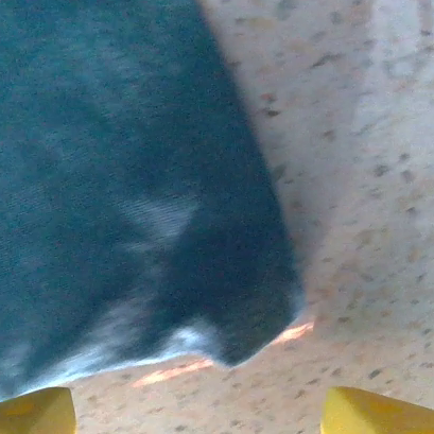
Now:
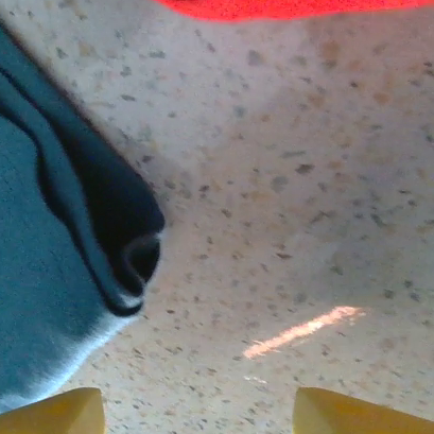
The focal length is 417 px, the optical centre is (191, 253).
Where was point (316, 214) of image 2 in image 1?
[321, 56]
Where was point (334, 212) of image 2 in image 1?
[343, 54]
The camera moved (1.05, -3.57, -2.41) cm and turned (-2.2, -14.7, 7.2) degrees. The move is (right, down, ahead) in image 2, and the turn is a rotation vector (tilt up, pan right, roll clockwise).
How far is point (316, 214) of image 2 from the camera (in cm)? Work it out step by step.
Same point in image 1: (321, 56)
Lens distortion: small
Corrected for the turn = (321, 56) rotated by (2.2, 14.7, -7.2) degrees = (424, -13)
Disparity in y = -13 − 214 = -227 px
Pixels from centre = -13 − 253 = -266 px
Depth = (focal length × move down − pixels from centre × move ahead) ÷ disparity = (417 × (-3.57) − (-266) × (-2.41)) ÷ (-227) = (-1488.69 − 641.06) ÷ (-227) = -2129.75 ÷ (-227) = 9.4 cm
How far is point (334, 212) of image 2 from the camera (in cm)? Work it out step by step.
Same point in image 1: (343, 54)
Lens distortion: small
Corrected for the turn = (343, 54) rotated by (2.2, 14.7, -7.2) degrees = (451, -23)
Disparity in y = -23 − 212 = -235 px
Pixels from centre = -23 − 253 = -276 px
Depth = (focal length × move down − pixels from centre × move ahead) ÷ disparity = (417 × (-3.57) − (-276) × (-2.41)) ÷ (-235) = (-1488.69 − 665.16) ÷ (-235) = -2153.85 ÷ (-235) = 9.2 cm
